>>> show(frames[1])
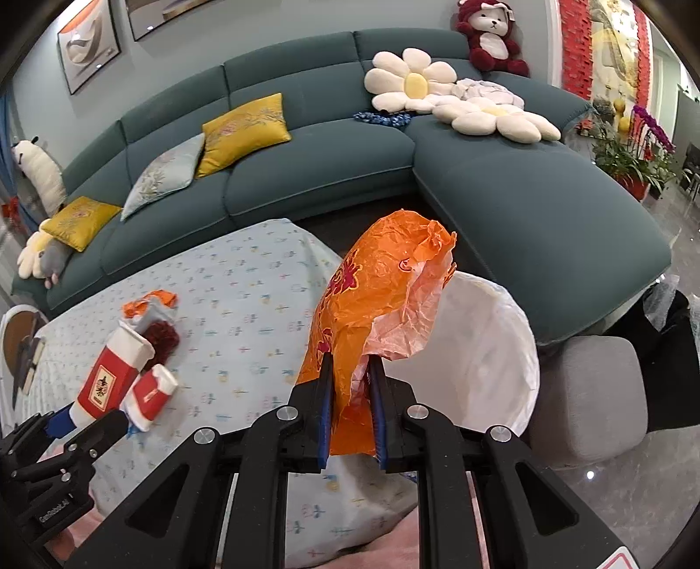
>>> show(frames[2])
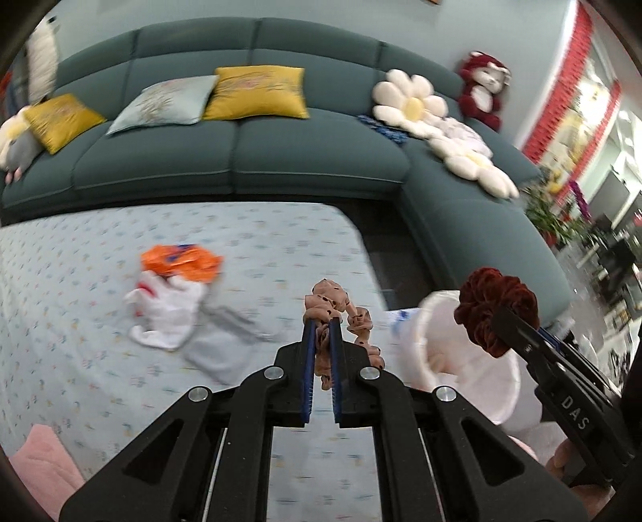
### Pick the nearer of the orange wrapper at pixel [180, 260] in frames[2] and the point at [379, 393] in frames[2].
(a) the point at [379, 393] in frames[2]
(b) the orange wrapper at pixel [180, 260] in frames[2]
(a)

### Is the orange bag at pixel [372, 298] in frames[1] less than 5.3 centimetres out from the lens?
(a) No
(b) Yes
(a)

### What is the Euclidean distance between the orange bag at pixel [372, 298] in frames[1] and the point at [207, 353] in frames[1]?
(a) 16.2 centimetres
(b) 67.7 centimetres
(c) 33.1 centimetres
(c)

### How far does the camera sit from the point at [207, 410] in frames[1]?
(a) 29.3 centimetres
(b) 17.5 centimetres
(a)

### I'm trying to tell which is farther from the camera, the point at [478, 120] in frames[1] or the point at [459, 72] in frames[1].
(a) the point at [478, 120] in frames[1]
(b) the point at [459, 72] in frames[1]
(b)

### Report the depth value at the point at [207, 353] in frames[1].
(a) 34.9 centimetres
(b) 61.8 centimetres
(a)

